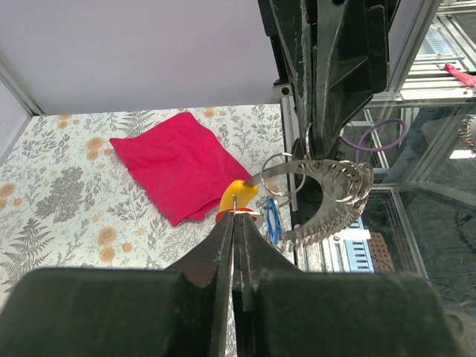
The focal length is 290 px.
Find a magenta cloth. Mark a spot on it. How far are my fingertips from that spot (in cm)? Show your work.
Where the fingertips would meet: at (232, 218), depth ≈ 14.9 cm
Magenta cloth: at (177, 160), depth ≈ 64.1 cm
Forward = object depth - fingertip depth = 64.1 - 14.9 = 49.2 cm
Right of the fingertips ≈ -13.4 cm
Down from the fingertips ≈ -6.7 cm
Total distance = √(forward² + right² + down²) = √(49.2² + (-13.4)² + (-6.7)²) = 51.4 cm
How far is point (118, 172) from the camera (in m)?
0.67
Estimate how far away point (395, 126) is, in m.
0.71
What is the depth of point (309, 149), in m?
0.14
